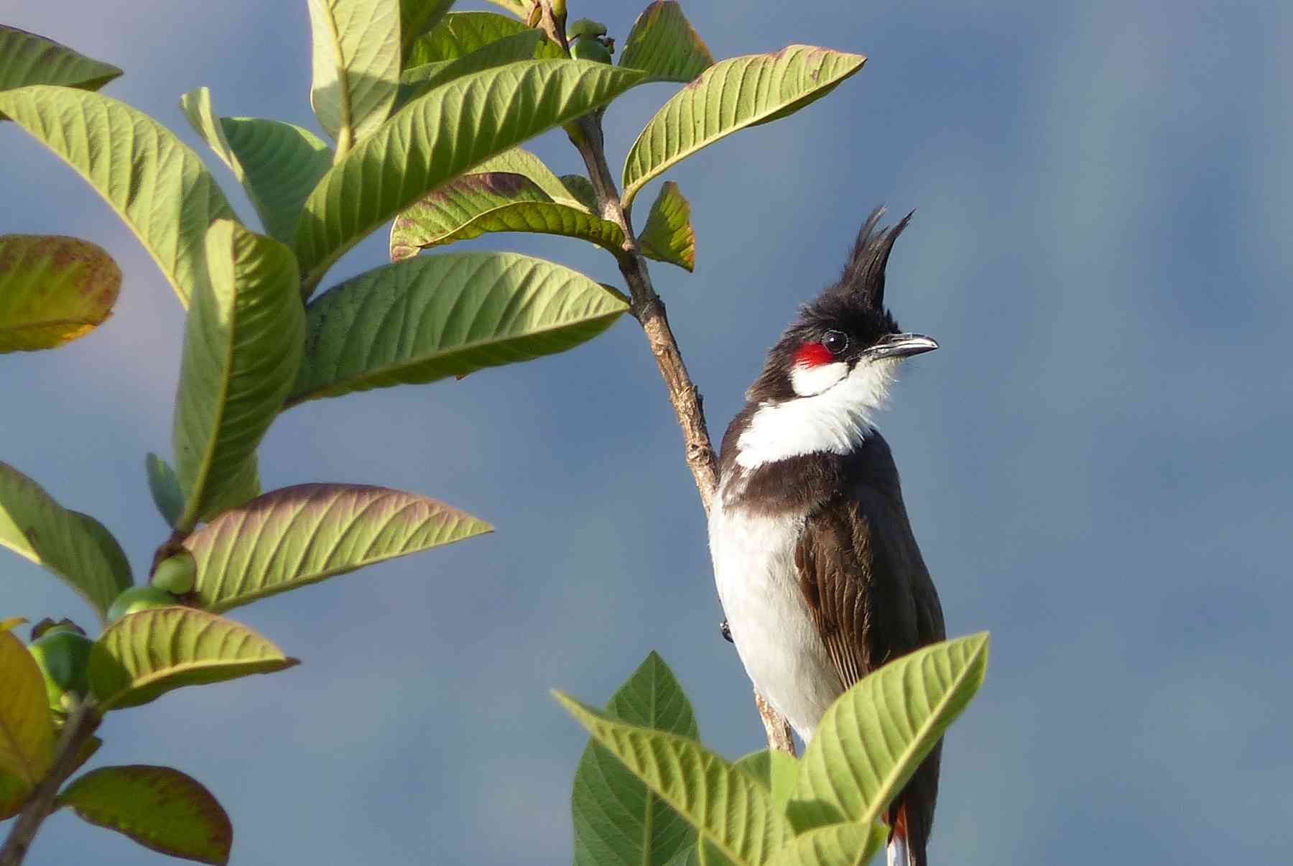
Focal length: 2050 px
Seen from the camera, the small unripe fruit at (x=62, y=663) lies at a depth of 0.40 m.
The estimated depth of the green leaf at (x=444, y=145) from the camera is 0.44 m.
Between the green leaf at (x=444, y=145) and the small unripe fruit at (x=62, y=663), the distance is 0.13 m.
